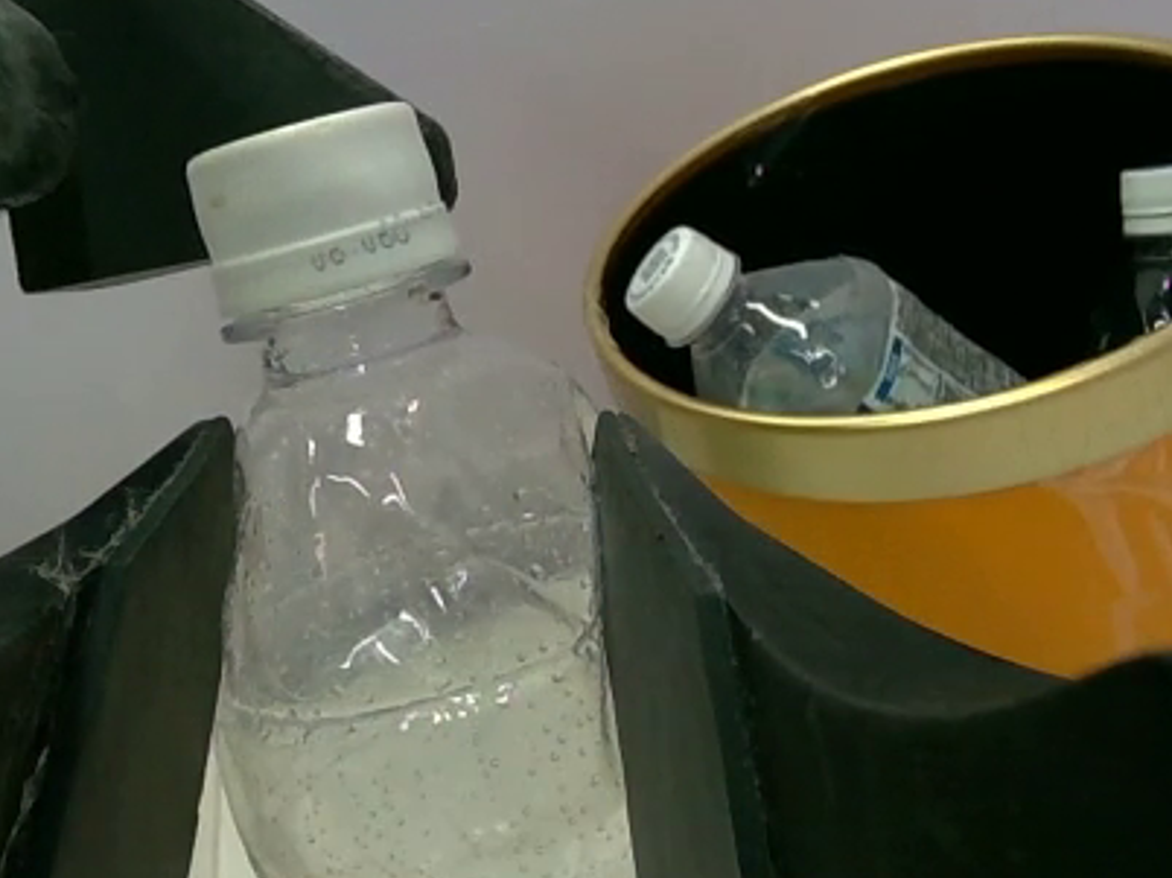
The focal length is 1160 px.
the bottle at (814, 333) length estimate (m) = 0.11
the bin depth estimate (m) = 0.28
